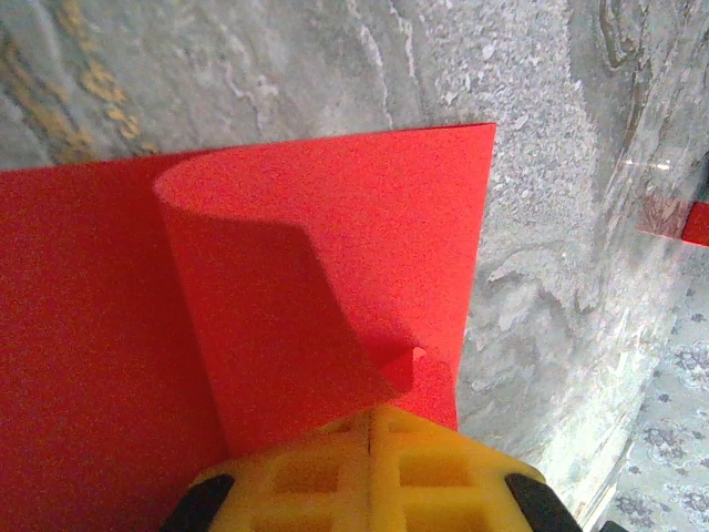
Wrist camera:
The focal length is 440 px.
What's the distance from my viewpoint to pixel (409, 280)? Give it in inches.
3.3 inches
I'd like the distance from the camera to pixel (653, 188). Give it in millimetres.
213 millimetres
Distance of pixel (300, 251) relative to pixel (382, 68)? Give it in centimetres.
3.1 centimetres
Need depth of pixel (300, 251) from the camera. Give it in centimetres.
6.4 centimetres
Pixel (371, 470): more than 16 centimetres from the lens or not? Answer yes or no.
no
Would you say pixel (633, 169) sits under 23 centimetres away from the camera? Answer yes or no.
yes
